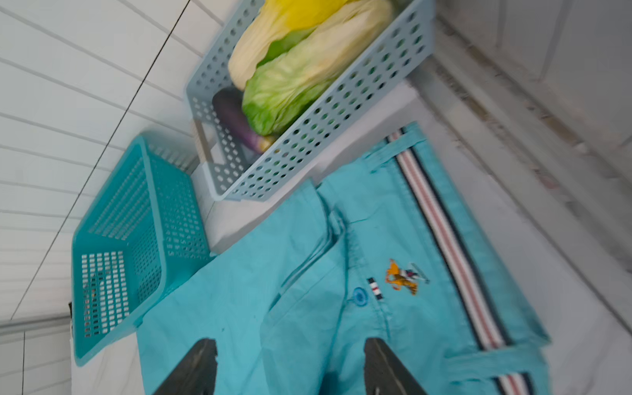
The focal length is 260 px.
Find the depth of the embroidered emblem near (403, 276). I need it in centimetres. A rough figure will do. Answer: 23 centimetres.
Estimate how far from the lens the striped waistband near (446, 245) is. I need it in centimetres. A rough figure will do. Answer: 21 centimetres.
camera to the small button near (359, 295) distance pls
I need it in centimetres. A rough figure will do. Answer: 25 centimetres.
